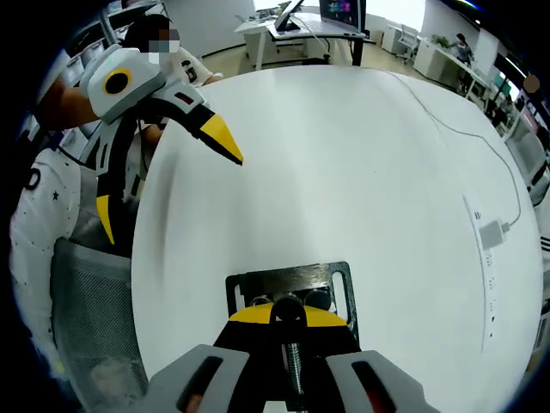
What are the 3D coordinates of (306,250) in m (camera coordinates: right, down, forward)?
(0.026, 0.036, 0.199)

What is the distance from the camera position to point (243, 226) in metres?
0.217

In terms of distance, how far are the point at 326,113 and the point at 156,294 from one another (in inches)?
15.51

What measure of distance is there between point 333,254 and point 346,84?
0.373 m

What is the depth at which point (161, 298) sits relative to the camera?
19.2cm

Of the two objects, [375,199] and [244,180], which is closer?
[375,199]

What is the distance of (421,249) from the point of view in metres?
0.181

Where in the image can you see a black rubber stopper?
(289, 305)

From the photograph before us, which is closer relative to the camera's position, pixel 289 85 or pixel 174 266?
pixel 174 266

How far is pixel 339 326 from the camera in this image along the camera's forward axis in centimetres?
7.3

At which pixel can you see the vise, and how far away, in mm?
(338,280), 182 mm

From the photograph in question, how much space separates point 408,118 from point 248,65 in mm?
2644

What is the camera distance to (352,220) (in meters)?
0.205

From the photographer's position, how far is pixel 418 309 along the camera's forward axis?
155mm

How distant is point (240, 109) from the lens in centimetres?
30.4

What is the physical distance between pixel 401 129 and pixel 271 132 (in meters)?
0.238

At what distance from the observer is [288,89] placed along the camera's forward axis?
1.037 feet

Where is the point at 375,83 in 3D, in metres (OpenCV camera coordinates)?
(0.230, -0.331, 0.315)

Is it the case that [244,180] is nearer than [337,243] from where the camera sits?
No
